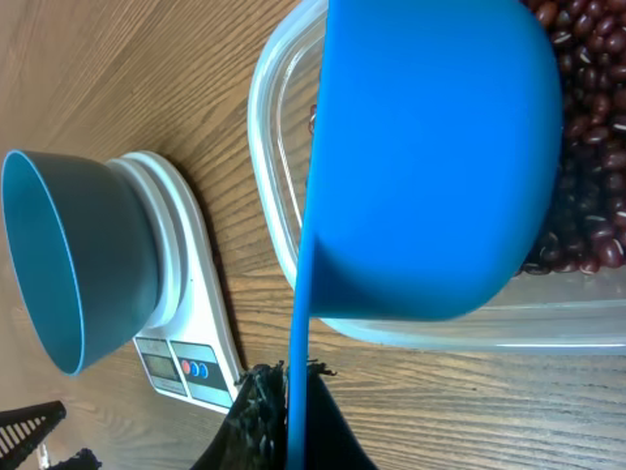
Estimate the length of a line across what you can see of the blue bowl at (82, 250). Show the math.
Physical size ≈ 13.5 cm
Edge pixels: (57, 156), (110, 351)
Size in pixels = √((110 - 57)² + (351 - 156)²) = 202 px
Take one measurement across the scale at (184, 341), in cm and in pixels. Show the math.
Physical size ≈ 21.8 cm
Edge pixels: (135, 151), (201, 405)
Size in pixels = √((201 - 135)² + (405 - 151)²) = 262 px
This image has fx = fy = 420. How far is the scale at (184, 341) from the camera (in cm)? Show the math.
Depth = focal length × physical size / size in pixels = 420 × 21.8 / 262 = 34.9 cm
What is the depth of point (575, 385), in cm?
16.7
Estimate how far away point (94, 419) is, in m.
0.641
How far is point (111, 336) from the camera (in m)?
0.283
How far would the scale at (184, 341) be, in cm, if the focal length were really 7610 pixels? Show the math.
Depth = focal length × physical size / size in pixels = 7610 × 21.8 / 262 = 633.2 cm
